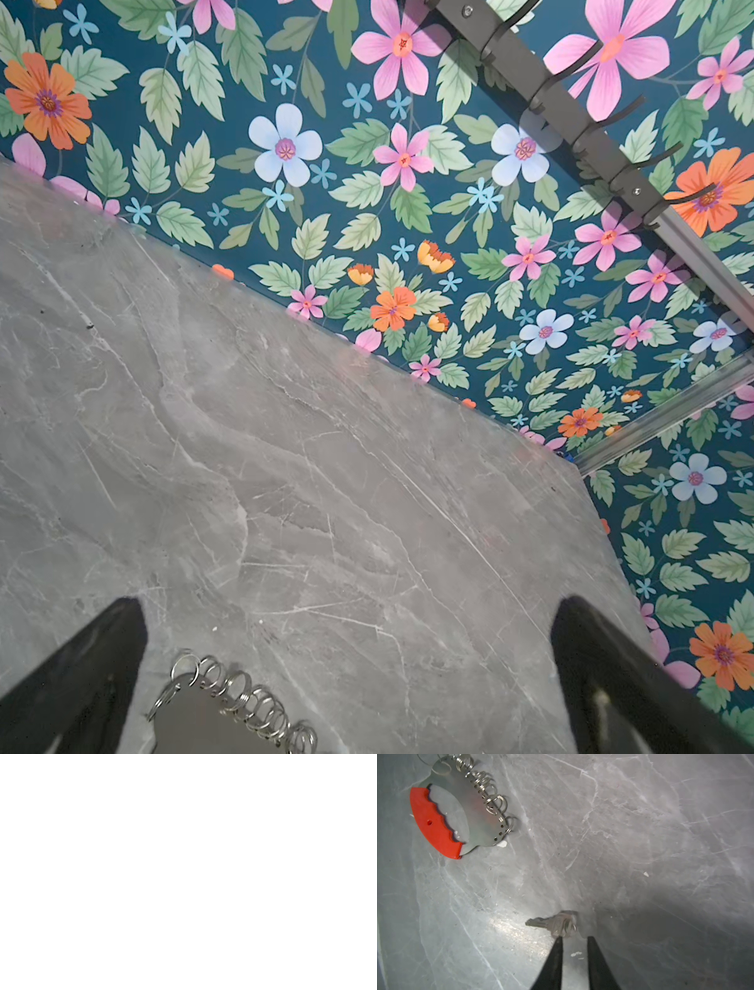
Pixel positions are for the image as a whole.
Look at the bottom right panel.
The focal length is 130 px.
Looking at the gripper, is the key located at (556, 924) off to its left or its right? Left, no doubt.
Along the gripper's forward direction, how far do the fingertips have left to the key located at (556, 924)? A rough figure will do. Estimated 4 cm.
